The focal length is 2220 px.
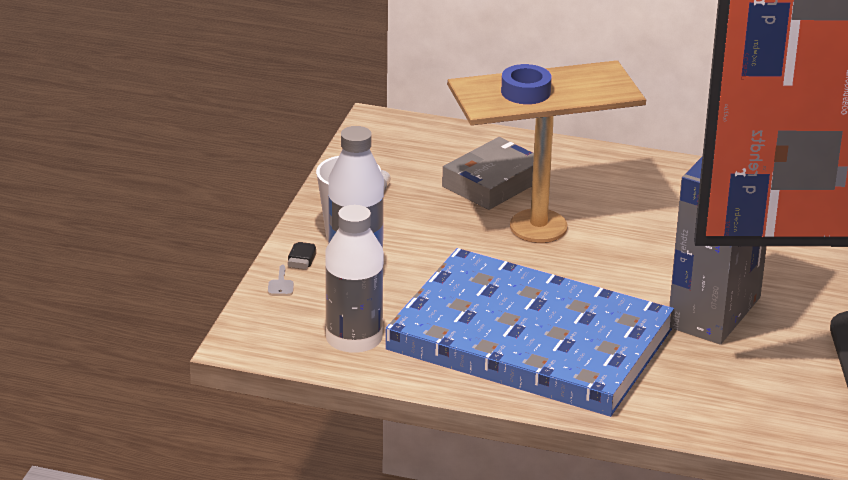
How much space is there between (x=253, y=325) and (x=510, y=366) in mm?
266

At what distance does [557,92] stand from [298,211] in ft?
1.030

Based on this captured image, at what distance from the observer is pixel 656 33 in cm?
258.7

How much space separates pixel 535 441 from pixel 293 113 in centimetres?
191.7

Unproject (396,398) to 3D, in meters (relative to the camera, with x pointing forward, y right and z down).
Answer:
(2.072, -0.026, 0.148)

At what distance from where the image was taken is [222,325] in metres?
2.165

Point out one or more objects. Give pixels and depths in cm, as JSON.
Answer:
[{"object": "bottle", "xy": [354, 283], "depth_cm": 208.8}, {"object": "box", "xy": [490, 173], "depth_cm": 236.7}]

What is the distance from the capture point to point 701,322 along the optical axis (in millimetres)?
2152

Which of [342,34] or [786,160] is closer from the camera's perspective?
[786,160]

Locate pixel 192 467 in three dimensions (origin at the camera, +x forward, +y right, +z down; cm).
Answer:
(305.1, -31.9, 31.3)

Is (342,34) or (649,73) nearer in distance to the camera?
(649,73)

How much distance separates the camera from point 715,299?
2130mm

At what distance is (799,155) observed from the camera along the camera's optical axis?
1.991 metres

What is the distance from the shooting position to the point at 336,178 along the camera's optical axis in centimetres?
215.9

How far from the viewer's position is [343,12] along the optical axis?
423.2 cm

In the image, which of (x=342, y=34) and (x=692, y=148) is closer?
(x=692, y=148)

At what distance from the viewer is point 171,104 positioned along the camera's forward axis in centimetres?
391.5

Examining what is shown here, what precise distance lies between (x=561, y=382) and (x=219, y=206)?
1648mm
